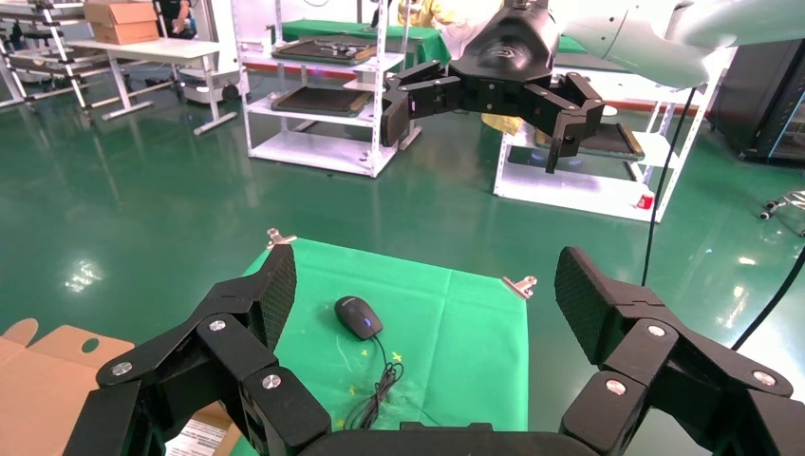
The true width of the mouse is 53mm.
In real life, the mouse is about 90mm long.
